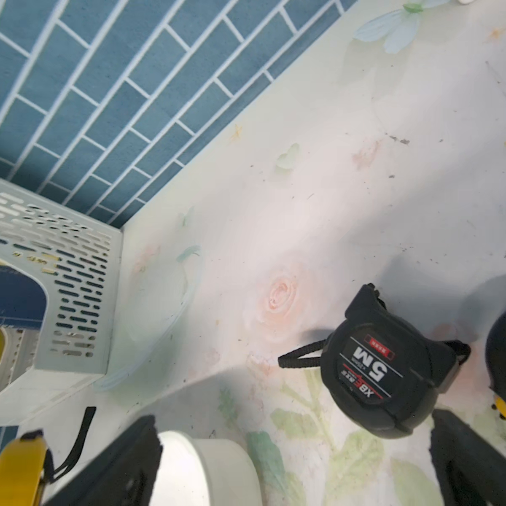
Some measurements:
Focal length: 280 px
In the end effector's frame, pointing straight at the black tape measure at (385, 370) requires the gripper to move down.
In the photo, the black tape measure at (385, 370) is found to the right of the gripper.
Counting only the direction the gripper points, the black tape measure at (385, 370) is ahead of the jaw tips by 2.2 inches.
